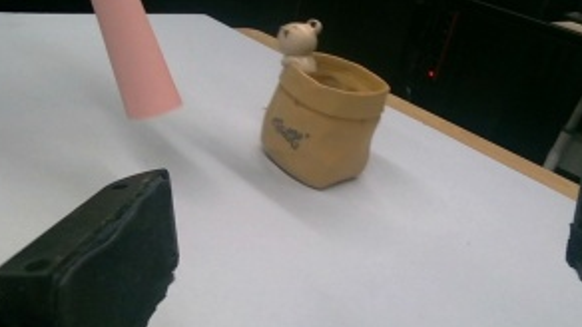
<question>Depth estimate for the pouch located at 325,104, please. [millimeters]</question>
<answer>281 millimeters</answer>
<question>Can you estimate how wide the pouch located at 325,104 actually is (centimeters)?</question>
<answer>7.6 centimeters</answer>
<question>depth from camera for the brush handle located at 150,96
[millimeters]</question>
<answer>237 millimeters</answer>
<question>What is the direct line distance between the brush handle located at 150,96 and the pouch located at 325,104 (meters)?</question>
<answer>0.105 meters</answer>
